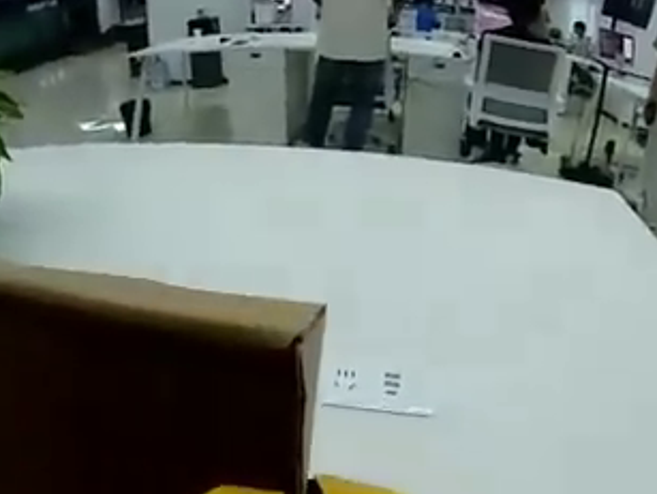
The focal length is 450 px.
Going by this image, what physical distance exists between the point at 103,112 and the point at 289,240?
404.1 centimetres

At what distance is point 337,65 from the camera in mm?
2473

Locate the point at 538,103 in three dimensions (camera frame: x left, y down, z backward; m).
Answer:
(-1.144, -0.783, -2.174)

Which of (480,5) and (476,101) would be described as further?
(480,5)

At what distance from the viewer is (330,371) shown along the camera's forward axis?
392 millimetres

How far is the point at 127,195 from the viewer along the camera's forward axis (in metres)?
0.702

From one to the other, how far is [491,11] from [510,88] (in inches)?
34.02

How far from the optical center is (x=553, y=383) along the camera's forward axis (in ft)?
1.258

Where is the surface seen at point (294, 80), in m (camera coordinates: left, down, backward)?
(0.217, -1.143, -2.929)

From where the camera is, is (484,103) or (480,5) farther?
(480,5)

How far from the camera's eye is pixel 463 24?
4985 mm

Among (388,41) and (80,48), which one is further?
(80,48)

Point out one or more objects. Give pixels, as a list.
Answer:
- raised lid (52, 394)

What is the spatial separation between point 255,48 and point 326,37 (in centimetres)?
61.8

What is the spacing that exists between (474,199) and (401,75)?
2301 millimetres

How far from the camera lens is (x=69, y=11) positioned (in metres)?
4.955

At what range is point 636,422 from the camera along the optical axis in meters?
0.335

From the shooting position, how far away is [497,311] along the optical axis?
0.477 m
